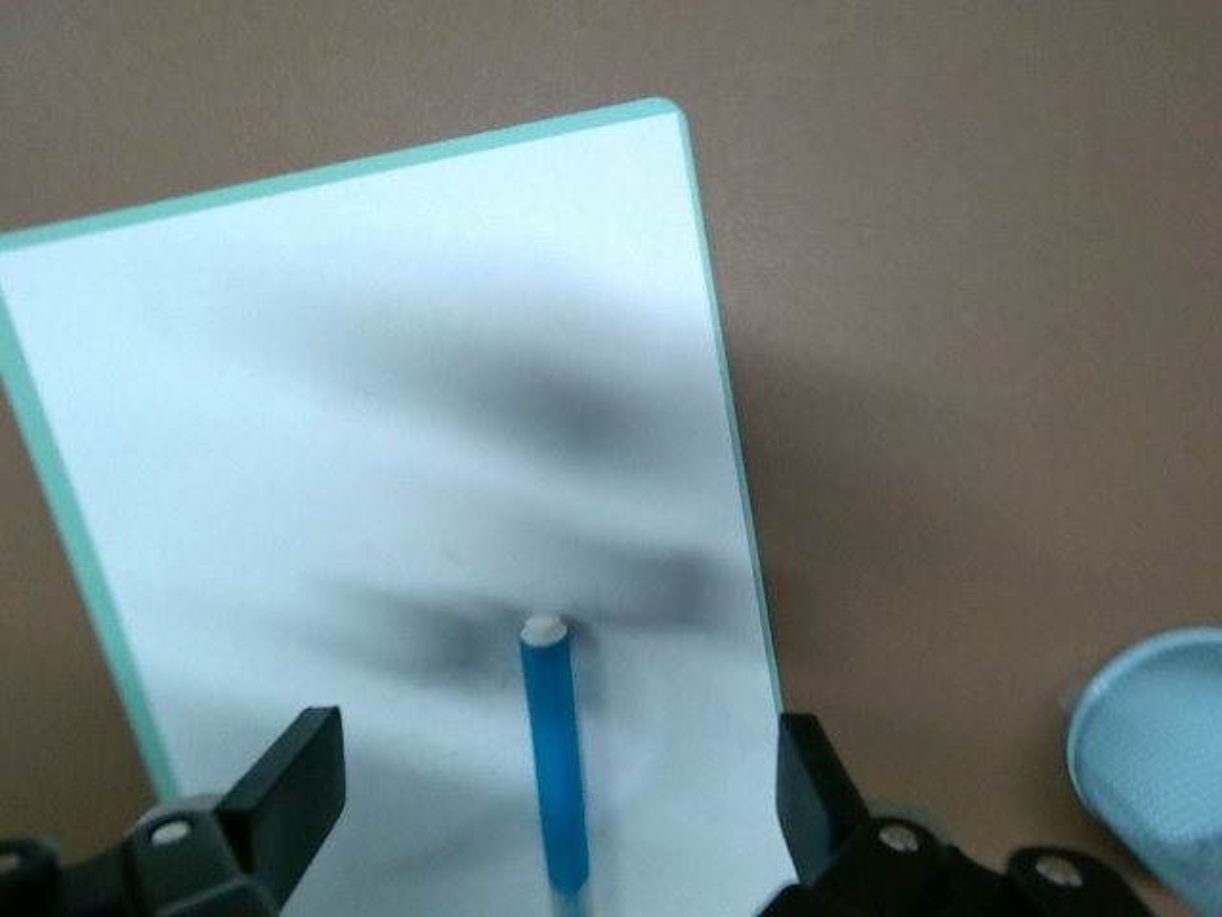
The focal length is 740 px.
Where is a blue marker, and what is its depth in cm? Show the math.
Position in the image: (550, 765)
Endpoints: (536, 768), (581, 763)
Apparent span = sqrt((581 - 536)^2 + (768 - 763)^2) = 45 px
Physical span: about 1.5 cm
Distance = focal length * physical span / apparent span = 740 * 1.5 / 45 = 24.7 cm
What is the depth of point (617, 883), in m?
0.268
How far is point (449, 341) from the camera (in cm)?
22.9
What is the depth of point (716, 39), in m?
0.215
